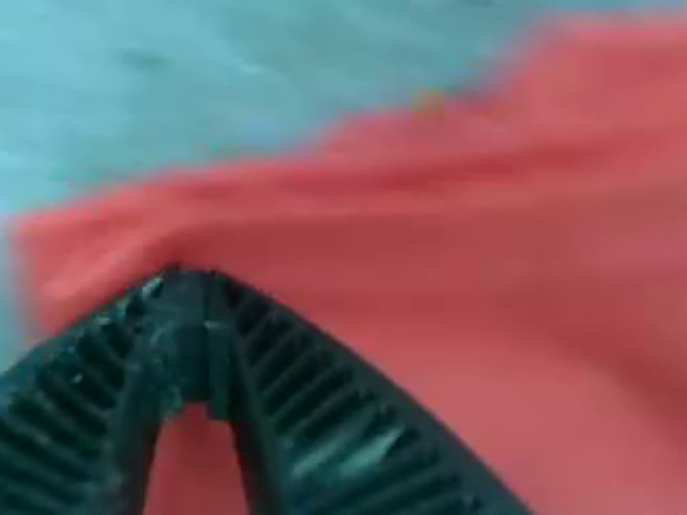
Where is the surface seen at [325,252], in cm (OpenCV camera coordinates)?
(-0.3, -0.1, 14.4)

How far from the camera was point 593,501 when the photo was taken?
16.1 cm

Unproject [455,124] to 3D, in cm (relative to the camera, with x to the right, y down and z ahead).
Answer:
(1.7, -2.0, 14.5)

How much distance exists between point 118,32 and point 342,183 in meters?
0.041

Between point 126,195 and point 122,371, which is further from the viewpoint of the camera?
point 126,195

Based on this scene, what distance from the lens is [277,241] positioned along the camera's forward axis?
143 mm

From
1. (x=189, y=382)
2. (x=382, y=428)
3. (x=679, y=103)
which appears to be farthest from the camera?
(x=679, y=103)

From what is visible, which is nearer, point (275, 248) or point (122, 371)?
point (122, 371)

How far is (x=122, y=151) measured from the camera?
14.5 centimetres

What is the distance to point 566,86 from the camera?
0.146m

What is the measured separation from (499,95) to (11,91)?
0.244 feet

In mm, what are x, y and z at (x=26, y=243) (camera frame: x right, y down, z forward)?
(-49, -2, 145)

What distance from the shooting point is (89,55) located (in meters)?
0.140

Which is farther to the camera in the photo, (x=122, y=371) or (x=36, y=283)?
(x=36, y=283)

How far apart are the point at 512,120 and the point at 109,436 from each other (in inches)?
3.05

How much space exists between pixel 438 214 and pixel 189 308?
4.1 centimetres

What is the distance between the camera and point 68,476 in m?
0.096

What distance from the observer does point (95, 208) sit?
14.3cm

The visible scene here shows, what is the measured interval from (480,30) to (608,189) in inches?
1.21

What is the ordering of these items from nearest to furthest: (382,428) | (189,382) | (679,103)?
(382,428)
(189,382)
(679,103)

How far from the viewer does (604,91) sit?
0.479ft

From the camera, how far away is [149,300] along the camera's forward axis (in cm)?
12.7

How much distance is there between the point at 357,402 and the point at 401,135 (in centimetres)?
5.0
